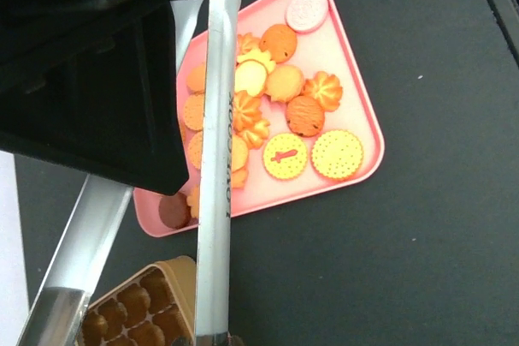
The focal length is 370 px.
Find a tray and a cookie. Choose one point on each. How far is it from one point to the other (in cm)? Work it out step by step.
Tray: at (324, 55), depth ≈ 37.4 cm
Cookie: at (304, 111), depth ≈ 36.8 cm
Difference across the image ≈ 6.2 cm
Depth difference = 37.4 - 36.8 = 0.6 cm
Straight-line distance = √(difference across the image² + depth difference²) = √(6.2² + 0.6²) = 6.2 cm
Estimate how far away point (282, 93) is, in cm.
38.3
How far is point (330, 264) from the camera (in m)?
0.356
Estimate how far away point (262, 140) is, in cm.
40.1
